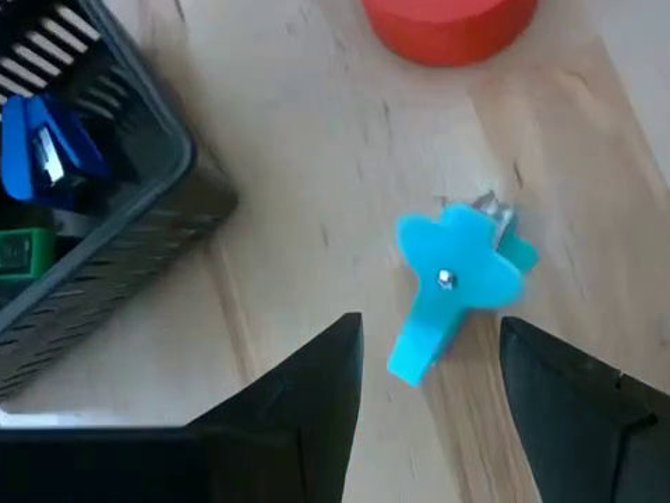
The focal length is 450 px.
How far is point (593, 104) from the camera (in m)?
0.149
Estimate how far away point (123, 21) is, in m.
0.190
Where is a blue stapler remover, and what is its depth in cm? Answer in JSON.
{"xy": [53, 159], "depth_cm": 15.6}
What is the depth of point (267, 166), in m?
0.168
